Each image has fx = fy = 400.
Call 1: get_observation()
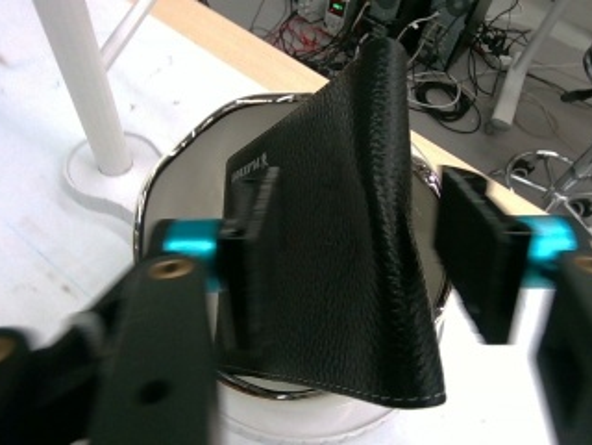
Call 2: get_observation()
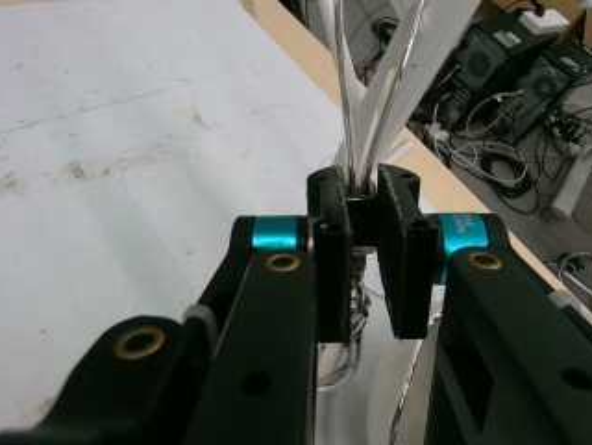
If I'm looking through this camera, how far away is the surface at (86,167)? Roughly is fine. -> 29 cm.
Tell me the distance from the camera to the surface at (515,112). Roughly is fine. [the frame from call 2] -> 145 cm.
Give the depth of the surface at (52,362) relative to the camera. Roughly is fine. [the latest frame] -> Approximately 22 cm.
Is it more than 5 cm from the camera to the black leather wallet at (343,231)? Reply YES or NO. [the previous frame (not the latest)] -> YES
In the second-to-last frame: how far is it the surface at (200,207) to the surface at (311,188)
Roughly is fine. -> I get 9 cm.
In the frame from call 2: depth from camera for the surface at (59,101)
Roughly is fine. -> It's roughly 31 cm from the lens.
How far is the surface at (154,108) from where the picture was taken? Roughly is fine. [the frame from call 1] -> 32 cm or so.
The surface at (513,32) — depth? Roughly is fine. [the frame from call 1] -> About 164 cm.
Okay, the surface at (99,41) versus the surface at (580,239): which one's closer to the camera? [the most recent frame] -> Pretty sure it's the surface at (99,41).
